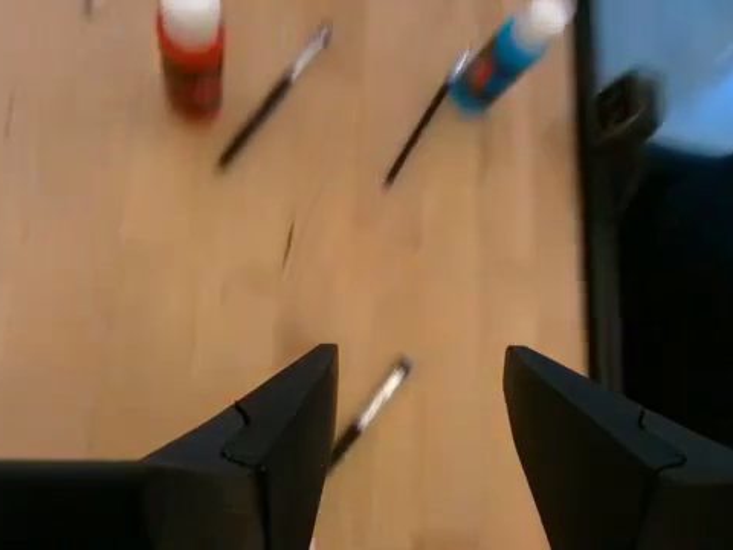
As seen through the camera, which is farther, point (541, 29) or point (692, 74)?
point (692, 74)

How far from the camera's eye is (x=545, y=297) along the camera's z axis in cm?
37.8

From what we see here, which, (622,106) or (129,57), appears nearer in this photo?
(129,57)

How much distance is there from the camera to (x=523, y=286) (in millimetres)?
373

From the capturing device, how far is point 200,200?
0.308m

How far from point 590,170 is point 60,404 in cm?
41.1

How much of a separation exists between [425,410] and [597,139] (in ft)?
0.858

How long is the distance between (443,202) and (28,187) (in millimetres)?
262

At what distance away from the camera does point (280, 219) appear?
322 mm

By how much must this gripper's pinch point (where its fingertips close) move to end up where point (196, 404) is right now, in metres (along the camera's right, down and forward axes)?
(-0.109, 0.054, 0.174)

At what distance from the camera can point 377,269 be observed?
33.7 centimetres

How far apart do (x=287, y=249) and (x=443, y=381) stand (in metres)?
0.137

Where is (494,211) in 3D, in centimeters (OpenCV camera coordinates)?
(9.8, -4.9, 37.8)

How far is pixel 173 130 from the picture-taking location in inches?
12.24

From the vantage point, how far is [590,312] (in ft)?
1.272

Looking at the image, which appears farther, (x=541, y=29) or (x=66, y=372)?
(x=541, y=29)

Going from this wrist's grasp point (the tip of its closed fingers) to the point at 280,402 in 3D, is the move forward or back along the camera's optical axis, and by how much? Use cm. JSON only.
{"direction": "back", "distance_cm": 3.4}

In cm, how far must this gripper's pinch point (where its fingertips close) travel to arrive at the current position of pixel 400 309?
22.7

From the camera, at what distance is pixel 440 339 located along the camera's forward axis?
0.341 meters

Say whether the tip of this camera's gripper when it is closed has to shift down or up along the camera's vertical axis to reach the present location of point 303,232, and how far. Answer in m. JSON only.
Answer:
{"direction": "up", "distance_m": 0.048}

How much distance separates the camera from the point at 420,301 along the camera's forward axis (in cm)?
34.2

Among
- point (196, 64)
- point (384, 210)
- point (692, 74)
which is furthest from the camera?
point (692, 74)

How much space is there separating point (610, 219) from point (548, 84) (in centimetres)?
12.8

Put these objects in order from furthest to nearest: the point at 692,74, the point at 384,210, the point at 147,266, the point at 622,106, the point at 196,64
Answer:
1. the point at 692,74
2. the point at 622,106
3. the point at 384,210
4. the point at 147,266
5. the point at 196,64

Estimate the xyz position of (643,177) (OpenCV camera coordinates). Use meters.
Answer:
(0.238, -0.083, 0.419)

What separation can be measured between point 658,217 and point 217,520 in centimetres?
45.7

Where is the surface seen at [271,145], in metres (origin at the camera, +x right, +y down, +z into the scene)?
(-0.063, -0.086, 0.330)
